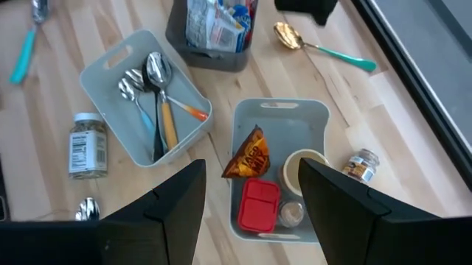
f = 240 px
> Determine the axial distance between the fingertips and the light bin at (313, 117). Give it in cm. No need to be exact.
roughly 27 cm
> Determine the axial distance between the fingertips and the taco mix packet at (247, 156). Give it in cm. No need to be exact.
roughly 20 cm
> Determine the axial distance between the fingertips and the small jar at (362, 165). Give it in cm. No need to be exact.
roughly 23 cm
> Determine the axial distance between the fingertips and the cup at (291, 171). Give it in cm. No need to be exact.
roughly 16 cm
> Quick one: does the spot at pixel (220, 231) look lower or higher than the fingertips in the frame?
lower
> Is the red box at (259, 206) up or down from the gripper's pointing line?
down
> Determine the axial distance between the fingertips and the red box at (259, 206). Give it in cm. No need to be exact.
roughly 16 cm
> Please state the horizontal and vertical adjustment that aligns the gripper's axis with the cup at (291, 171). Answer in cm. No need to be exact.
6 cm right, then 9 cm down
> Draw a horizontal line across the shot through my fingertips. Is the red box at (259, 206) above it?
no
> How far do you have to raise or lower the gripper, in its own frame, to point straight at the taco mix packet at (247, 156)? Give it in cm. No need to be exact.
9 cm down
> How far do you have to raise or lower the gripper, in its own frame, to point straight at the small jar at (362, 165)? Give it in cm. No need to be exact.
12 cm down
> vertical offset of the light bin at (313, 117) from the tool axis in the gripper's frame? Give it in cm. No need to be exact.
6 cm down
